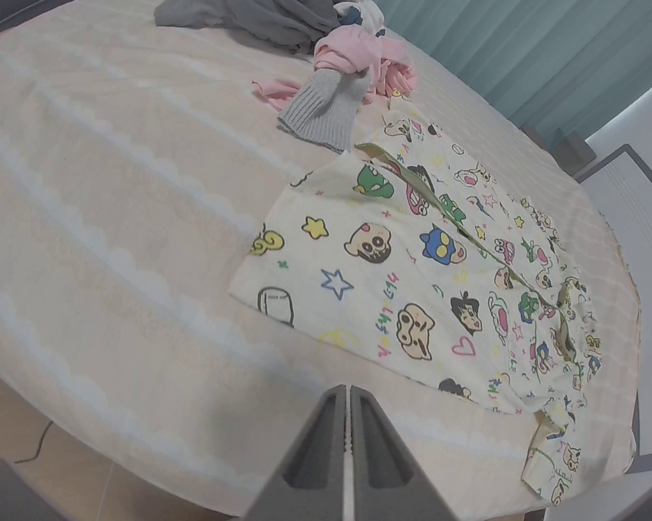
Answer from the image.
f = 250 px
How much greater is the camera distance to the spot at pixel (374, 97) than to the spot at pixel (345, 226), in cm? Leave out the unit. 13.1
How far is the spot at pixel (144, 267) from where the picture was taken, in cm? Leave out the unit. 14.2
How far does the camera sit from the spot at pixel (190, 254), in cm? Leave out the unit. 15.8
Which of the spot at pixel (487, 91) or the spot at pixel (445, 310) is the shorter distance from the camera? spot at pixel (445, 310)
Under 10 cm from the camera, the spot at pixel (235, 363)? Nope.
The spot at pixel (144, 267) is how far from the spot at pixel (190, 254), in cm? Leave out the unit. 3.1
